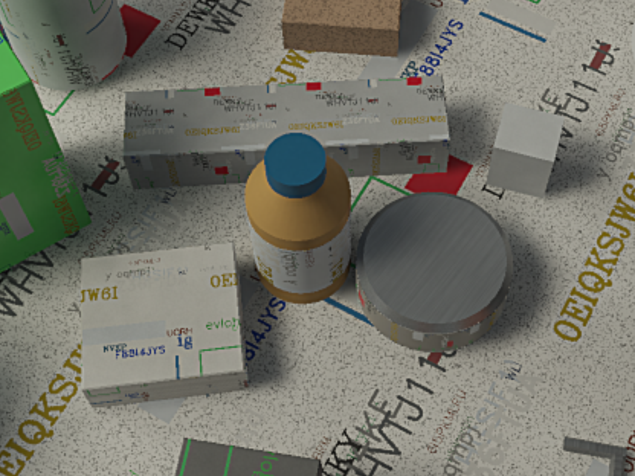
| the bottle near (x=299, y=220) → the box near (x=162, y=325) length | 99 mm |
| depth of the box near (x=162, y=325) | 604 mm |
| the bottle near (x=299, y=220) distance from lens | 564 mm |
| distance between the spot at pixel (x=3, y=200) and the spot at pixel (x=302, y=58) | 215 mm |
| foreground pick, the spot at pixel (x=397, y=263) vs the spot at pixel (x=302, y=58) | the spot at pixel (x=397, y=263) |
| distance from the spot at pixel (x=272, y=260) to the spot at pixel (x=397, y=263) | 68 mm |
